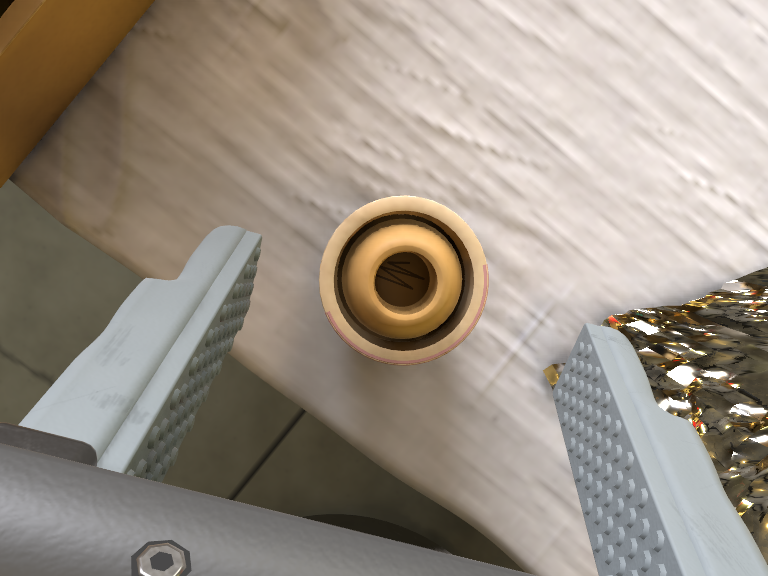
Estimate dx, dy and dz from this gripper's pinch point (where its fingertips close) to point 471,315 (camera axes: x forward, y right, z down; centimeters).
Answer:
(4.6, 1.9, 0.2)

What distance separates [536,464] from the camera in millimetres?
299

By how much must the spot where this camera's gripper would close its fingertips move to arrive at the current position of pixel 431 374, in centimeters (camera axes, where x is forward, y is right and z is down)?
(14.2, 1.4, 3.0)

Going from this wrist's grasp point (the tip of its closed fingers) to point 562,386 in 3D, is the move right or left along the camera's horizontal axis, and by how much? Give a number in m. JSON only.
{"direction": "right", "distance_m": 0.033}

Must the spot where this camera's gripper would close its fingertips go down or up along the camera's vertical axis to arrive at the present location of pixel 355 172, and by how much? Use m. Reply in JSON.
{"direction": "up", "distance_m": 0.054}

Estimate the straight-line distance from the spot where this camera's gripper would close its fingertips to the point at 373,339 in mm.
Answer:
55

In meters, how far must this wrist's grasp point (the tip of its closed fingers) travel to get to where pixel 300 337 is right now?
0.145

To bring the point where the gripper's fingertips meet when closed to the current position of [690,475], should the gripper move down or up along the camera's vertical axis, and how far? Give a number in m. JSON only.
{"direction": "down", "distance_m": 0.023}

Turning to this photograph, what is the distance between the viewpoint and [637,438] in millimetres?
115

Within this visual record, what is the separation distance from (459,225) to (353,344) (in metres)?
0.045

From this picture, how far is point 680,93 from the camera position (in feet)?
0.949

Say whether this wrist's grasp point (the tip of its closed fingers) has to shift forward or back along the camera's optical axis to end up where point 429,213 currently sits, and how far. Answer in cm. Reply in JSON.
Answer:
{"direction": "forward", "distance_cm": 4.4}

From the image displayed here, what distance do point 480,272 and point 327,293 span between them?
44 mm

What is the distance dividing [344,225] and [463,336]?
0.152 feet

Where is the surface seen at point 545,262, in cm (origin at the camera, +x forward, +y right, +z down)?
(29.3, 6.8, -1.1)

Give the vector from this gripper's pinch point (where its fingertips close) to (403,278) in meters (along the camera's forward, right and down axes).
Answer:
(0.058, -0.001, -0.009)

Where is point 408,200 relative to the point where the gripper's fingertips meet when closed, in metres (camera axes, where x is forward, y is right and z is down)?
(0.043, 0.000, -0.031)

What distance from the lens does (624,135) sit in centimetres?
29.0

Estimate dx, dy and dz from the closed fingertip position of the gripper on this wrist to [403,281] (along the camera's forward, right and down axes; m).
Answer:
(0.058, -0.001, -0.008)

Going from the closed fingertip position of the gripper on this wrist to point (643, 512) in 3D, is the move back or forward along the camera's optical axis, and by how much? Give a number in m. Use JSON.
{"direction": "back", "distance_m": 0.048}
